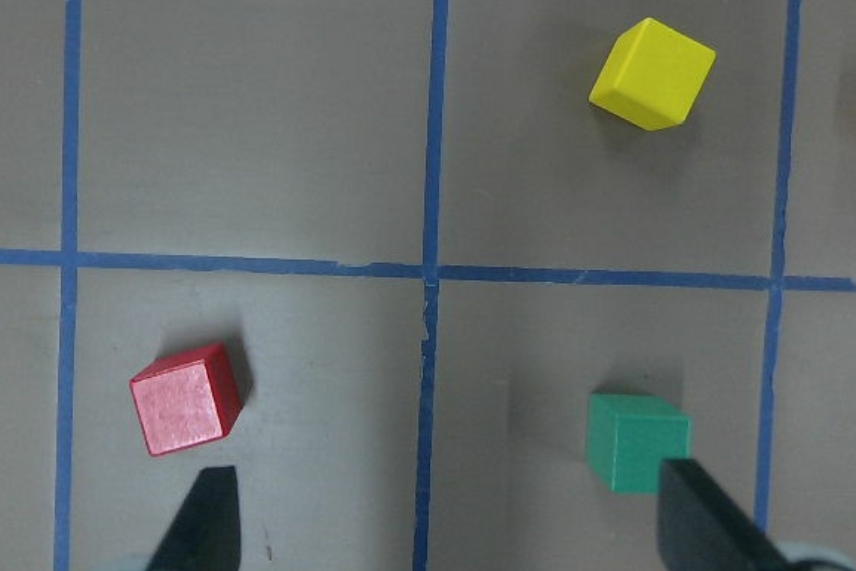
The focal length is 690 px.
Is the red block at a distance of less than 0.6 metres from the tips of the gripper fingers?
Yes
